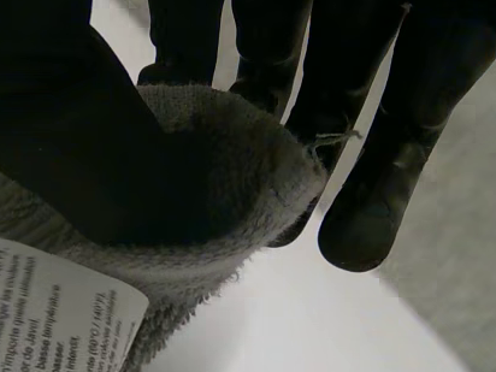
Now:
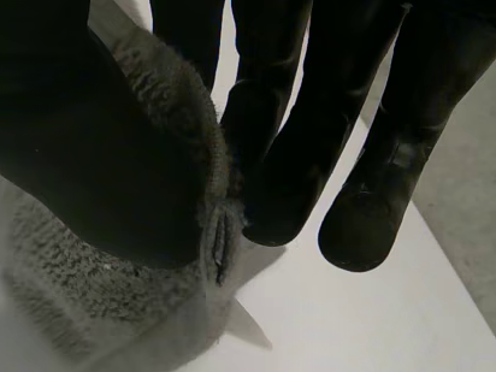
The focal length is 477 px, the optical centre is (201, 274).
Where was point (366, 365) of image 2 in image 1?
out of view
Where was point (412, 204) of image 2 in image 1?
hidden
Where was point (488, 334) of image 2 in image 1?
[448, 354]
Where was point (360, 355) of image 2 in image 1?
out of view
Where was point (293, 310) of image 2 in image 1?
out of view
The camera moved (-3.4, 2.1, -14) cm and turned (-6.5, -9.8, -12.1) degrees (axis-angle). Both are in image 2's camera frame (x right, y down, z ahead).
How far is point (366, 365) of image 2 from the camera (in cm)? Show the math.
Match in image 1: out of view, so can't triangulate
Estimated depth ≈ 42.0 cm
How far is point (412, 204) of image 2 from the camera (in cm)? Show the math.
Match in image 1: hidden, so can't triangulate
Estimated depth ≈ 67.6 cm
